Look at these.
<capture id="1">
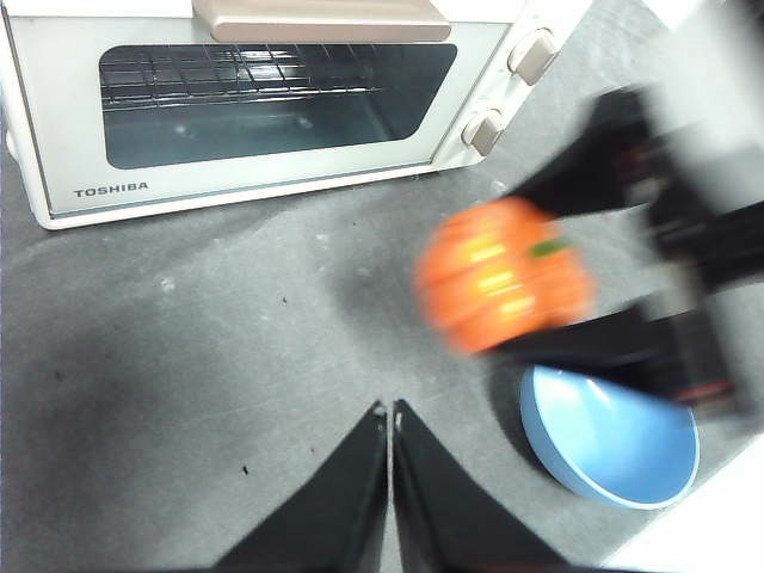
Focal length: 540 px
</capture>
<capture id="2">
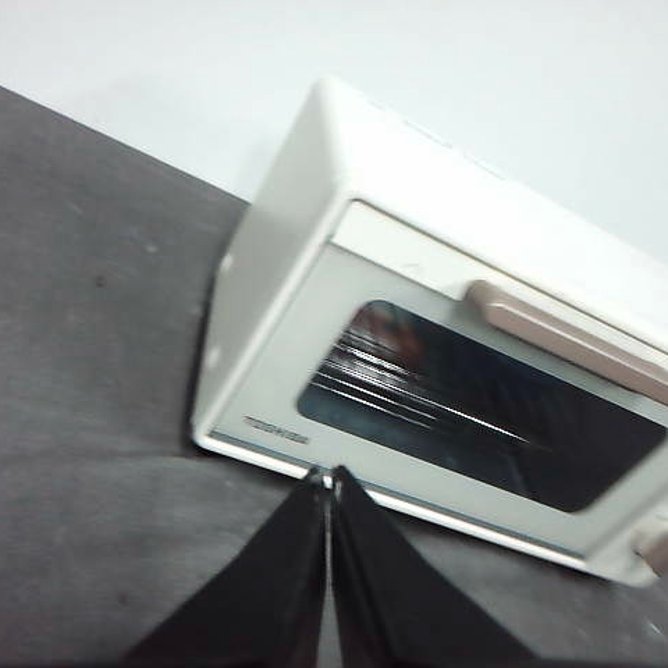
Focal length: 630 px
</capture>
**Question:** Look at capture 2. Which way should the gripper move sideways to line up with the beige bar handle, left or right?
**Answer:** right

